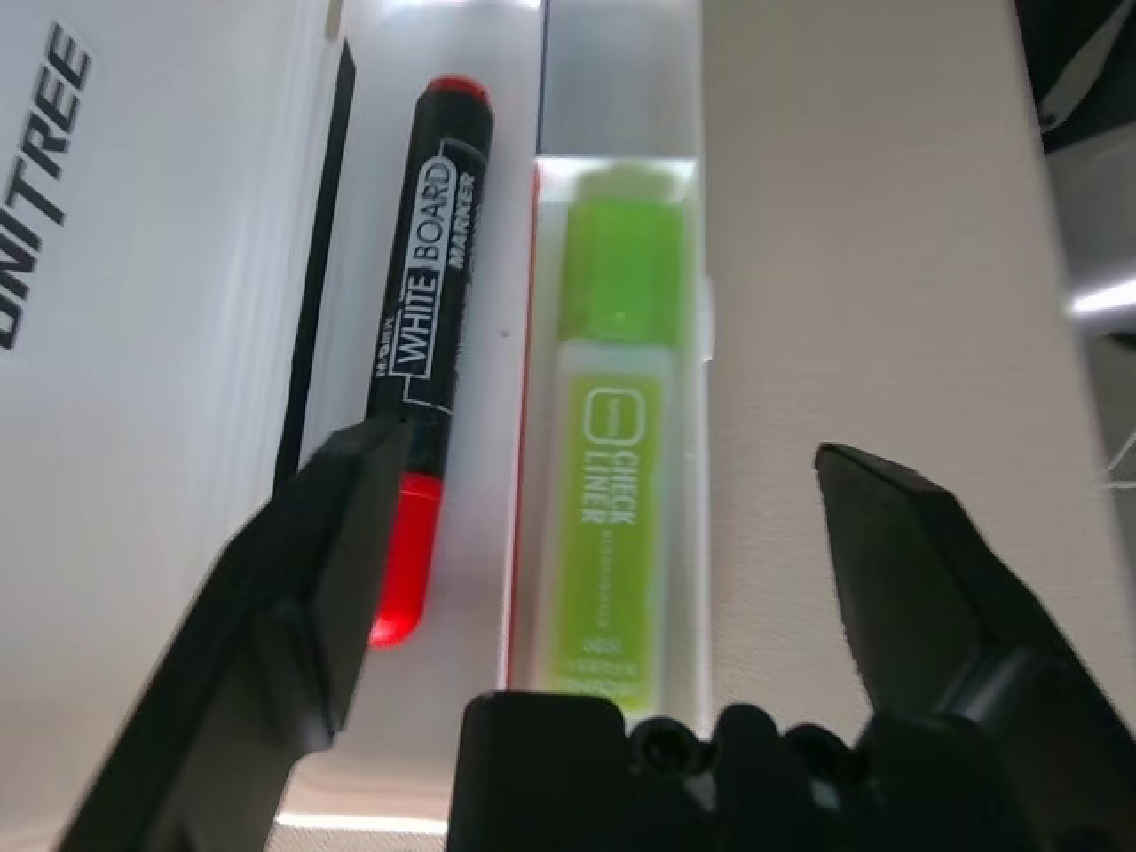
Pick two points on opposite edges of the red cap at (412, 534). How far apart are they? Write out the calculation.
Real size: about 3.3 cm
Endpoints: (391, 645), (425, 474)
Size in pixels = sqrt((425 - 391)^2 + (645 - 474)^2) = 174 px
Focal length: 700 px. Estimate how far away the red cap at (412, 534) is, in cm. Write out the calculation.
Distance from the camera = focal length * real size / size in pixels = 700 * 3.3 / 174 = 13.3 cm
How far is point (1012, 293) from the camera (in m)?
0.156
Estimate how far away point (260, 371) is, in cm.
14.1
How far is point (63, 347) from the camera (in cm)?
10.9
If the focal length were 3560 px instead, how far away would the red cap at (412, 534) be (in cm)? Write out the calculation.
Distance from the camera = focal length * real size / size in pixels = 3560 * 3.3 / 174 = 67.5 cm
